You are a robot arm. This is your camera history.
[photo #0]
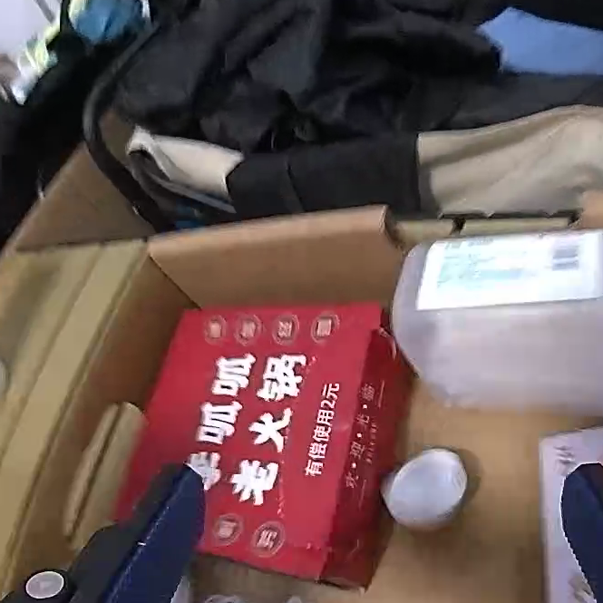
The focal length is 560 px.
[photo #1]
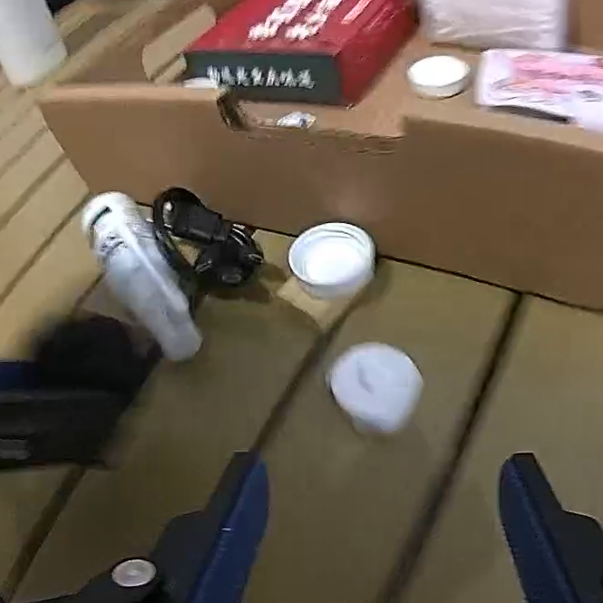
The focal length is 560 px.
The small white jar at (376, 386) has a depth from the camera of 171 mm.
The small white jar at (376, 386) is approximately 30 mm in width.
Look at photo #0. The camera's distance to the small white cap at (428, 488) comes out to 186 mm.
